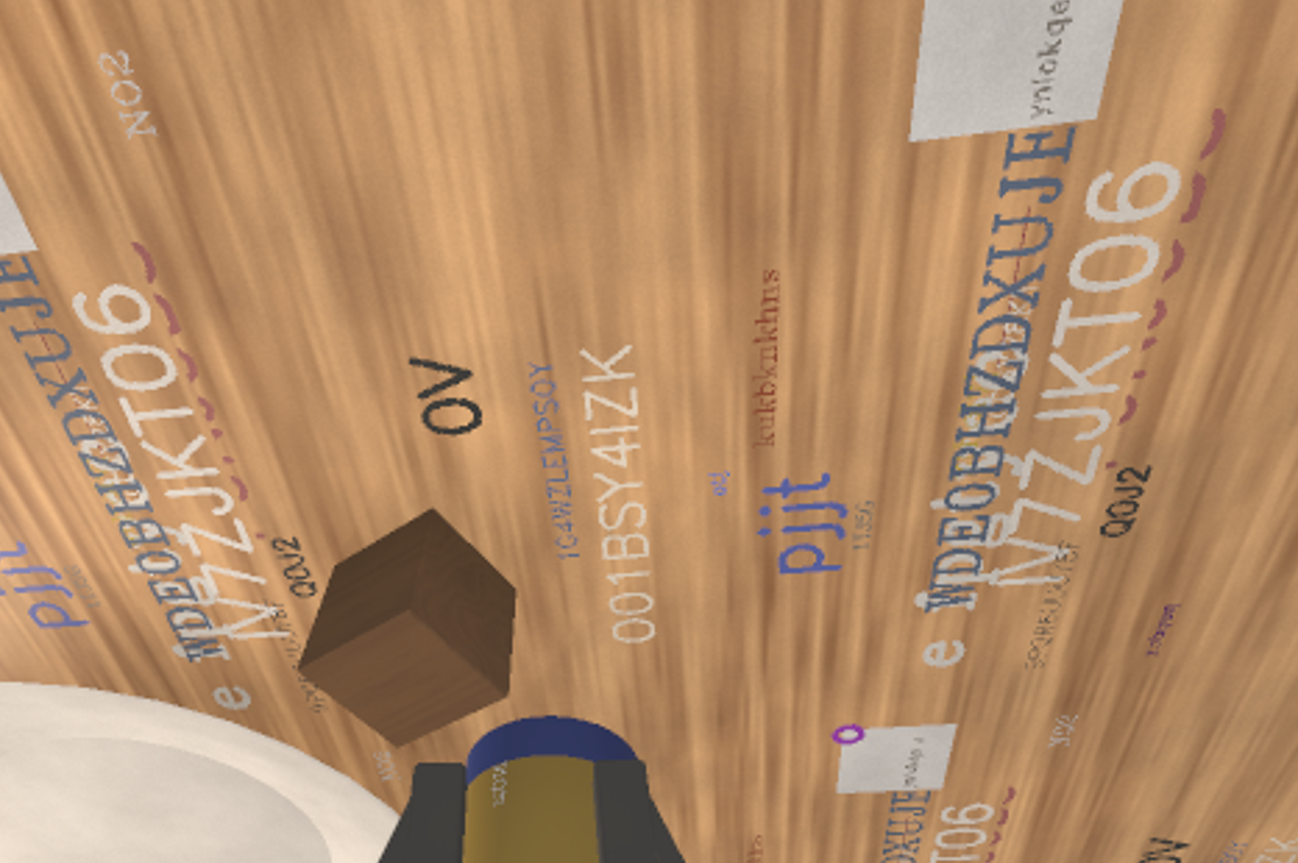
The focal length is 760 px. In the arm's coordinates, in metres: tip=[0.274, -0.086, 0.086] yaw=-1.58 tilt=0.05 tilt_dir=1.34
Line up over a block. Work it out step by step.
Block: pixel (413, 633)
Where the gripper would land: (545, 413)
Gap right in the image: about -0.032 m
Gap up in the image: about -0.039 m
Image right, in the arm's axes = (cos(yaw), sin(yaw)) = (cos(-1.58), sin(-1.58)) = (-0.009, -1.000)
Image up, in the arm's axes = (-sin(yaw), cos(yaw)) = (1.000, -0.009)
Move = gap right * image right + gap up * image up = -0.032 * (-0.009, -1.000) + (-0.039) * (1.000, -0.009) = (-0.039, 0.032) m
New position = tip + move = (0.274, -0.086) + (-0.039, 0.032) = (0.235, -0.054) m
Length of the move = sqrt((-0.039)^2 + 0.032^2) = 0.050 m
Lined up before moving (within 0.02 m)? 0.050 >= 0.02, so no
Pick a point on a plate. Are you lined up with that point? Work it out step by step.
Plate: pixel (87, 850)
Where the gripper would land: (545, 413)
Gap right in the image: about -0.187 m
Gap up in the image: about -0.215 m
Image right, in the arm's axes = (cos(yaw), sin(yaw)) = (cos(-1.58), sin(-1.58)) = (-0.009, -1.000)
Image up, in the arm's axes = (-sin(yaw), cos(yaw)) = (1.000, -0.009)
Move = gap right * image right + gap up * image up = -0.187 * (-0.009, -1.000) + (-0.215) * (1.000, -0.009) = (-0.213, 0.189) m
New position = tip + move = (0.274, -0.086) + (-0.213, 0.189) = (0.061, 0.103) m
Length of the move = sqrt((-0.213)^2 + 0.189^2) = 0.285 m
Lined up (within 0.02 m)? 0.285 >= 0.02, so no
